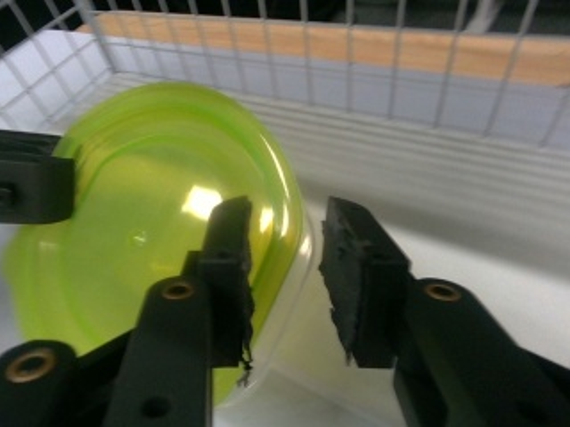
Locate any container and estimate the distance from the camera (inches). (139, 194), 5.7 in
